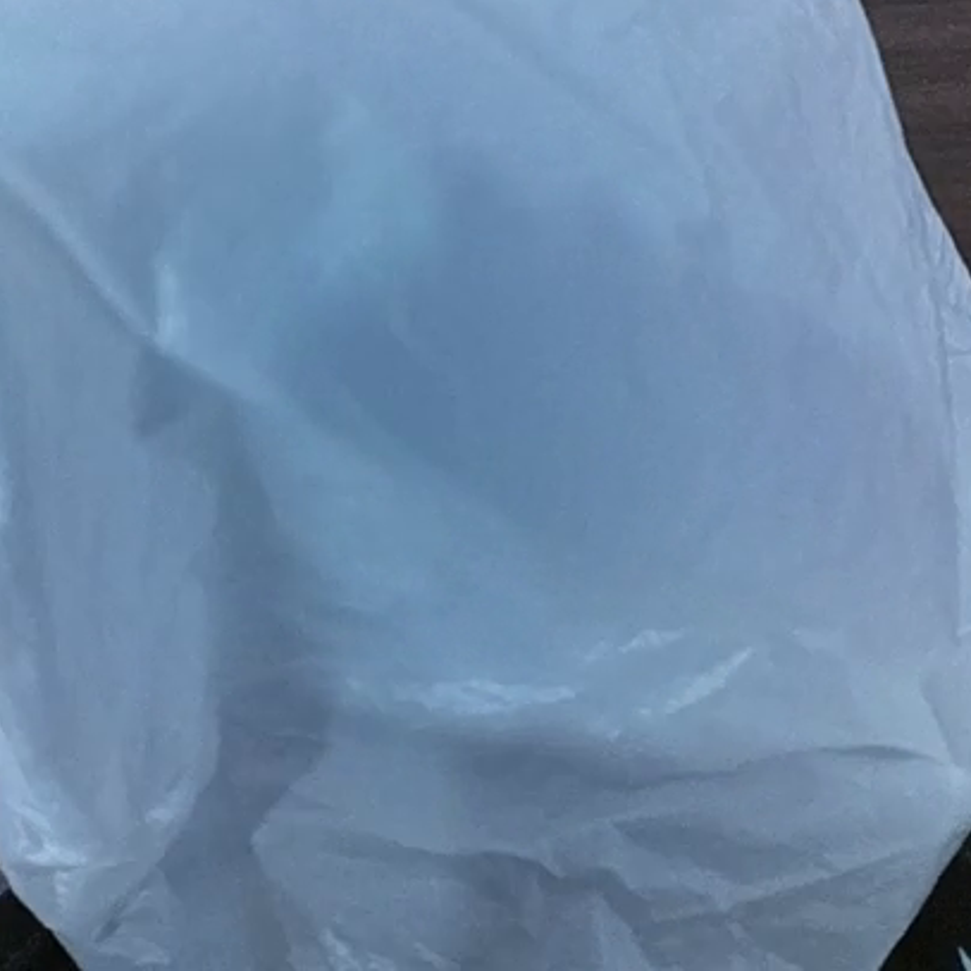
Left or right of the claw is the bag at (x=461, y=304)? Left.
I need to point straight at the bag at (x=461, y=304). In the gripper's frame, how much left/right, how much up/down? Left 0.6 inches, up 1.5 inches.
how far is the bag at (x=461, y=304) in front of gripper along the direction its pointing 3.9 inches.
